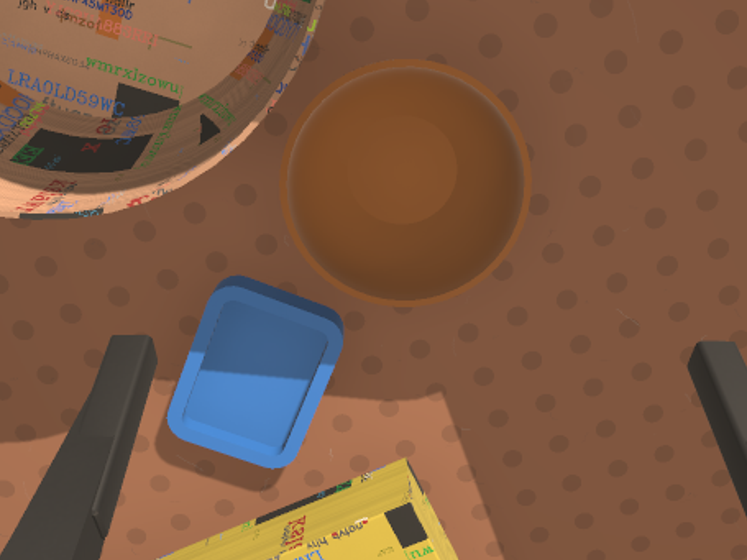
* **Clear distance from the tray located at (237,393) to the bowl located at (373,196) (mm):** 28
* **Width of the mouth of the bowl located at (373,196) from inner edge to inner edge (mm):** 92
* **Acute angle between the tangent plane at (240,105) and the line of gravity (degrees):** 18
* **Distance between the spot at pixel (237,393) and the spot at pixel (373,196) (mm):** 113
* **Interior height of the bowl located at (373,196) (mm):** 36
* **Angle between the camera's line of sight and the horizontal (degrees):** 71
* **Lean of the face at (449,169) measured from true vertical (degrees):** 88
